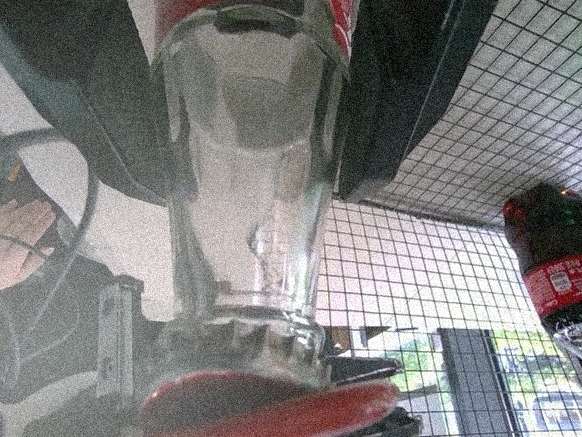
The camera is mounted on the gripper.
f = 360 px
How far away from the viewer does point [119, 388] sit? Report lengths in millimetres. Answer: 113 mm
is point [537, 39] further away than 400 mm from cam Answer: no
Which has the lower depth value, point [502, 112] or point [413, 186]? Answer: point [502, 112]
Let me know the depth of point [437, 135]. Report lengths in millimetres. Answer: 247 mm
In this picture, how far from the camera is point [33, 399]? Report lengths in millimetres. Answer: 125 mm
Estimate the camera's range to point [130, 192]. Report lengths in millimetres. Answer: 80 mm
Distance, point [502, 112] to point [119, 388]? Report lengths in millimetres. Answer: 255 mm
